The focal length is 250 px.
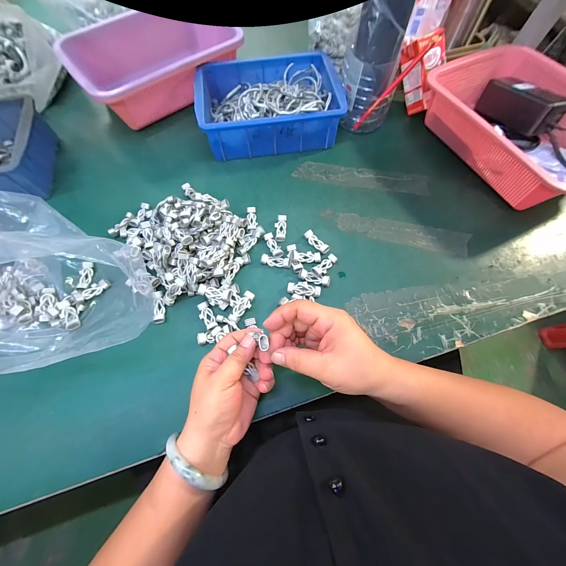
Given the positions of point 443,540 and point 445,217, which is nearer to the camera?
point 443,540

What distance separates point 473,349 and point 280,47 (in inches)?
48.18

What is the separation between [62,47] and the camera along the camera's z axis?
45.0cm

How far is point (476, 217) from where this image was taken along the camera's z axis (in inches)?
15.65

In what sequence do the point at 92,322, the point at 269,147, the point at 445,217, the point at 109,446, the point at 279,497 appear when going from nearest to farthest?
the point at 279,497, the point at 109,446, the point at 92,322, the point at 445,217, the point at 269,147

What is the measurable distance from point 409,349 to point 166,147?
0.542m

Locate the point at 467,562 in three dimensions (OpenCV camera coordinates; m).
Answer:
(0.096, 0.146, 0.129)

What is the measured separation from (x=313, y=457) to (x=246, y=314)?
18.5cm

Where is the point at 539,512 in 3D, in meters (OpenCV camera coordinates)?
(0.155, 0.138, 0.150)

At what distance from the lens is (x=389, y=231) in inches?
15.43

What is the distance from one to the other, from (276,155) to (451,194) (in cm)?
31.3

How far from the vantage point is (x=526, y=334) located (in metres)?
1.070

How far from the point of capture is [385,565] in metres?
0.133

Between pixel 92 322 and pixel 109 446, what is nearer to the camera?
pixel 109 446

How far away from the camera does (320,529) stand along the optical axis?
14.8 cm

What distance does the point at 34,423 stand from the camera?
0.939 feet

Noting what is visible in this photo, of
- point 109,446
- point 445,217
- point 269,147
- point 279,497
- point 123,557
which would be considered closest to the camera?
point 279,497

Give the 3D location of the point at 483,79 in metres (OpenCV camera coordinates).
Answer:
(0.373, -0.378, 0.460)

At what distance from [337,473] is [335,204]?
0.358m

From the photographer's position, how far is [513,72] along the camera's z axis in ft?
1.474

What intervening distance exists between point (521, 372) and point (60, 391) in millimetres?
1402

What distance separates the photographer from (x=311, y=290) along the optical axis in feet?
1.125
